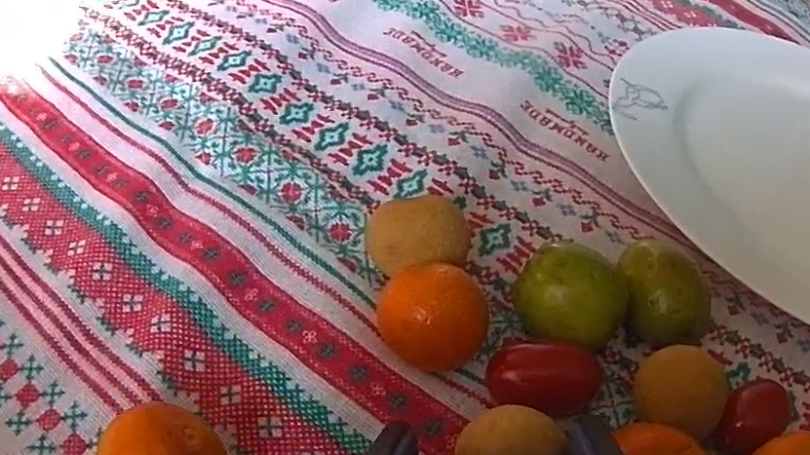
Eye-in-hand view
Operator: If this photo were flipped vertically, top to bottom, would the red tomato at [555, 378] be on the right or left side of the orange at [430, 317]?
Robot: right
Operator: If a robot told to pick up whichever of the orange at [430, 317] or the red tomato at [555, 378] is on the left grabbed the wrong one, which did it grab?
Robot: the red tomato
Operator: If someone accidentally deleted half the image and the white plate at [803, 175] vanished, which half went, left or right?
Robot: right
